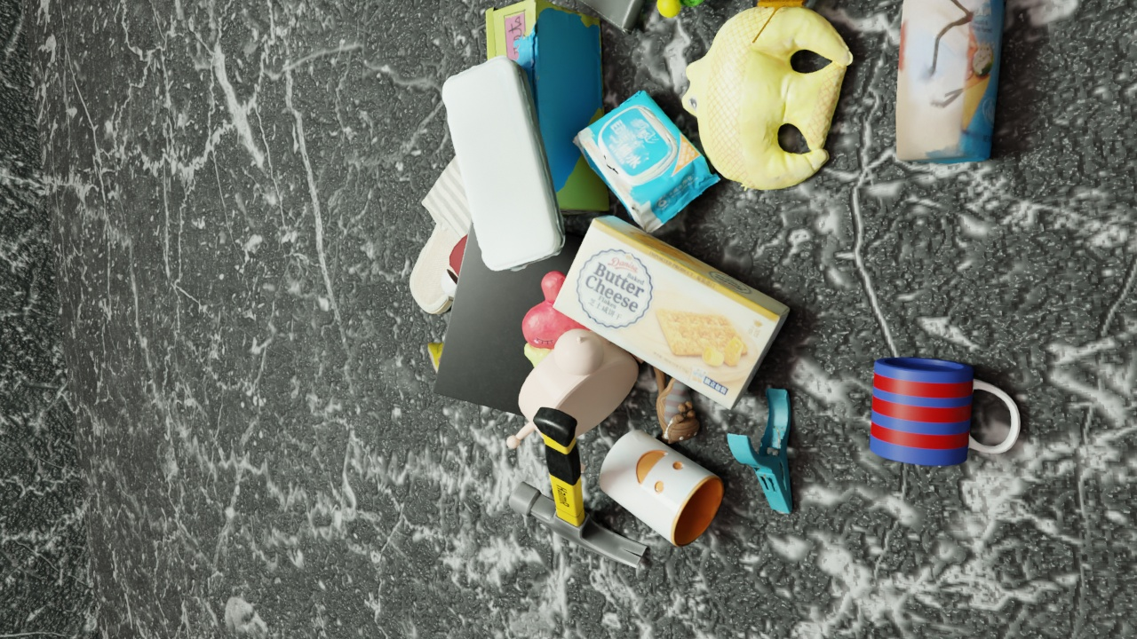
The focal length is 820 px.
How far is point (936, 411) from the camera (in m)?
0.634
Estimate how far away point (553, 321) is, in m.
0.884
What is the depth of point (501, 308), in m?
0.939
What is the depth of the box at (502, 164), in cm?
83.1
